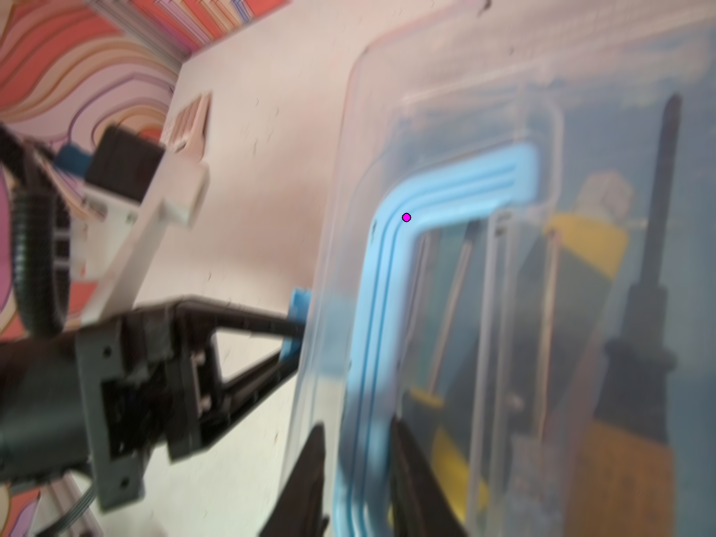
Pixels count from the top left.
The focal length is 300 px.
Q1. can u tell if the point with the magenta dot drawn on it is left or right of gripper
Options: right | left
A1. right

